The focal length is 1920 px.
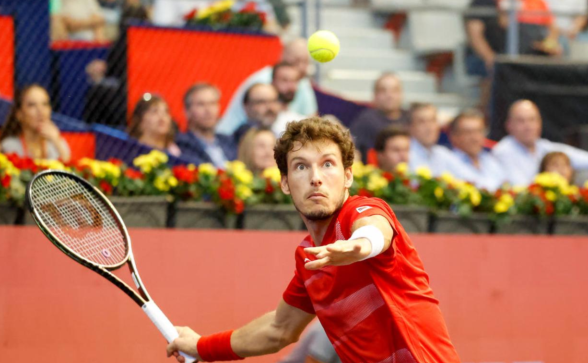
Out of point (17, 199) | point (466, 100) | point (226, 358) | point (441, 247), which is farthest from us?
point (466, 100)

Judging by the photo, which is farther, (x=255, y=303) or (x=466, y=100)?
(x=466, y=100)

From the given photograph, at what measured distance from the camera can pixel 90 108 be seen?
14368 millimetres

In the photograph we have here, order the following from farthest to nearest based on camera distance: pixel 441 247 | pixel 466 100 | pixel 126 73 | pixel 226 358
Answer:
pixel 466 100 → pixel 126 73 → pixel 441 247 → pixel 226 358

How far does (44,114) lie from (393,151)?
9.47 ft

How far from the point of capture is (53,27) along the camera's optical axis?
17.3 m

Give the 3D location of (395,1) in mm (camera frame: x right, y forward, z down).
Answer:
(1058, 20078, -1874)

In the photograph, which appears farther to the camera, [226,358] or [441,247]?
[441,247]

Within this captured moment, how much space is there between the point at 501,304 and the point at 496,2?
715cm

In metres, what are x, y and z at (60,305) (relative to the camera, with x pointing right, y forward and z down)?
(-1.33, 10.92, 0.70)

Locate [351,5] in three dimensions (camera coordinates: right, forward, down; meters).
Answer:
(0.56, 18.78, -1.72)

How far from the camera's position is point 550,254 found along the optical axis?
540 inches

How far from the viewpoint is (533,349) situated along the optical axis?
43.7 ft

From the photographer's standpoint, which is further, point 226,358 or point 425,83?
point 425,83

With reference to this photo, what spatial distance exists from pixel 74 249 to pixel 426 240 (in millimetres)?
3921

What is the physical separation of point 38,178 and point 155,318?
903 millimetres

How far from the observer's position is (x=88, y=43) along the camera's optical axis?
17205 mm

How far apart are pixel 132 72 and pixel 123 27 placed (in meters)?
0.60

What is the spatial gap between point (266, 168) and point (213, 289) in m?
1.61

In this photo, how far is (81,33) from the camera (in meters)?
18.0

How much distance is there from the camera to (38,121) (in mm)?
12845

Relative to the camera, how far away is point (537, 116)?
54.1ft

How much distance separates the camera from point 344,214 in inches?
265
